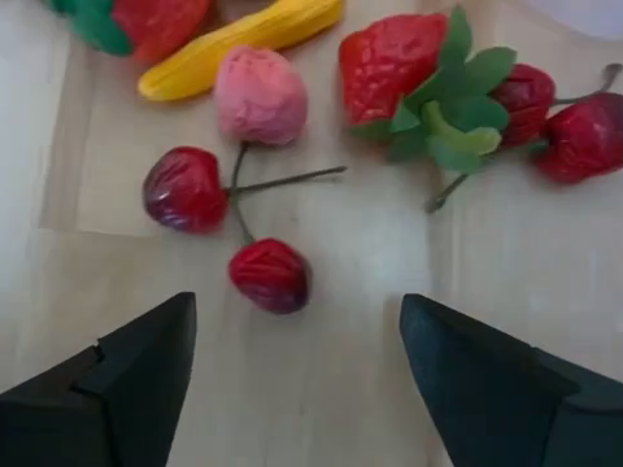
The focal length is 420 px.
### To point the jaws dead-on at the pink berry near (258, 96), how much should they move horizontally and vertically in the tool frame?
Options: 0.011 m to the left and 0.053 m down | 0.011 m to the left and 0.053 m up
0.011 m to the left and 0.053 m up

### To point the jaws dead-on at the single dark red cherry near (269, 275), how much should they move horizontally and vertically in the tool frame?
0.008 m to the left and 0.010 m up.

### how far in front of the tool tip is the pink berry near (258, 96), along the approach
0.019 m.

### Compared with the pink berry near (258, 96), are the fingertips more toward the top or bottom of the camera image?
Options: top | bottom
bottom

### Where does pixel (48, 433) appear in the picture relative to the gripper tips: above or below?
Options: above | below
below

